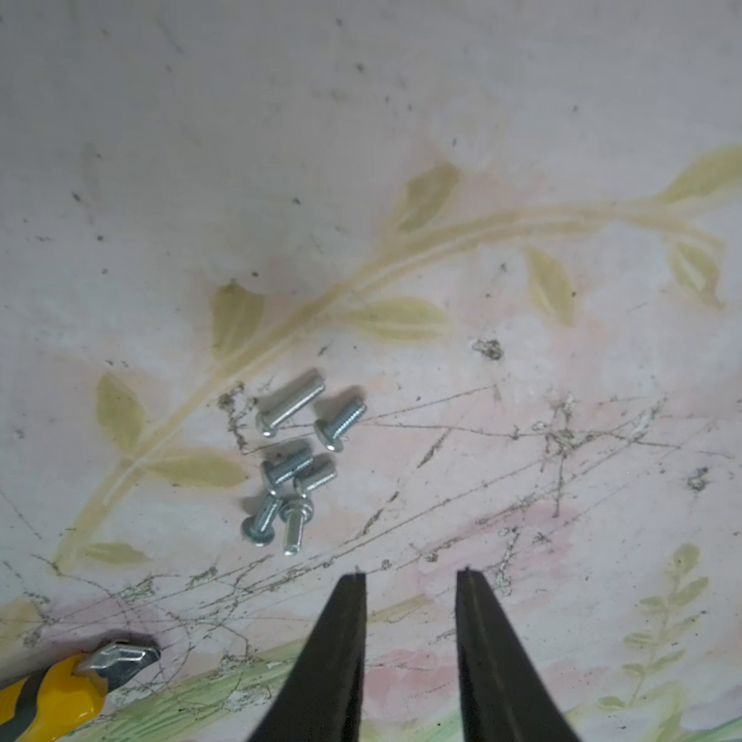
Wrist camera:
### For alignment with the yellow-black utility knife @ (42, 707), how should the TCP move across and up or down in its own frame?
left: 5.6 in and down: 3.7 in

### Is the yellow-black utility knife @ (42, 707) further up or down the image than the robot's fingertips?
down

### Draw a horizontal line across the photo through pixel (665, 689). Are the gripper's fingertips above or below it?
above

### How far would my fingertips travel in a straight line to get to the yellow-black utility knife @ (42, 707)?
6.8 in

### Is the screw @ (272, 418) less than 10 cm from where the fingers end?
yes

